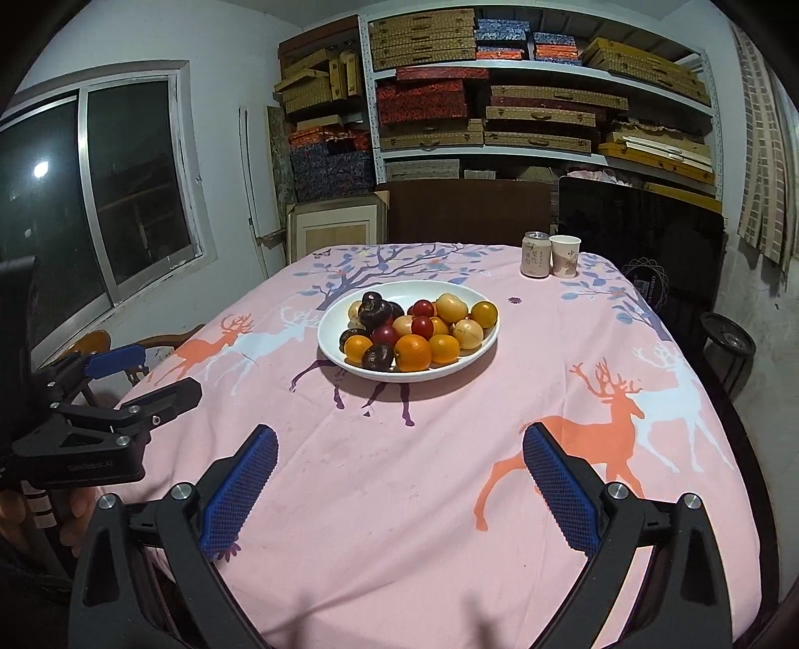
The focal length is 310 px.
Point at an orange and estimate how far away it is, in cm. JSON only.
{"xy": [412, 350], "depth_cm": 34.6}
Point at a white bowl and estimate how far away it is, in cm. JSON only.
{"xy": [409, 291], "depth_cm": 53.3}
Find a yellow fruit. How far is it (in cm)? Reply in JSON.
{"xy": [484, 314], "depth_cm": 39.5}
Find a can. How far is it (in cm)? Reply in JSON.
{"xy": [537, 246], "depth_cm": 56.9}
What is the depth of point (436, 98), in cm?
108.2
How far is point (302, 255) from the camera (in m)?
1.71
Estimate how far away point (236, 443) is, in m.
0.30
